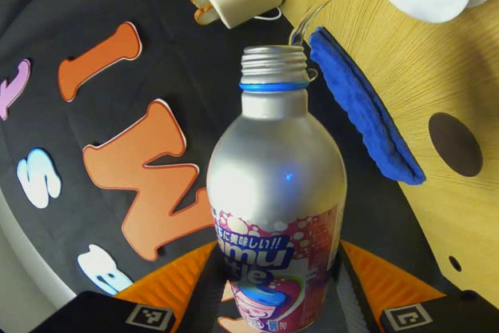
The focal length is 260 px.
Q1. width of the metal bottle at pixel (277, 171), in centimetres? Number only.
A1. 5.7

